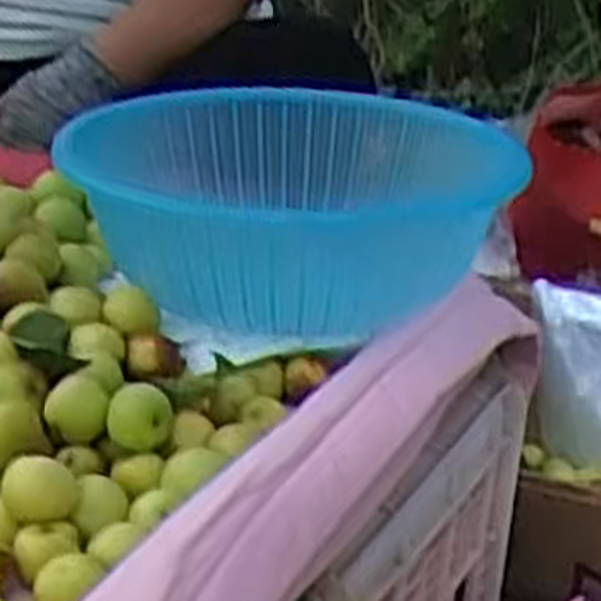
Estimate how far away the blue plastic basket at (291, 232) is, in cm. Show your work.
Endpoints: (51, 149), (526, 188)
True span ≈ 29.5 cm
Span in the image = sqrt((526 - 51)^2 + (188 - 149)^2) = 477 px
Focal length ≈ 1310 px
Distance from the camera = focal length * true span / span in the image = 1310 * 29.5 / 477 = 81.0 cm
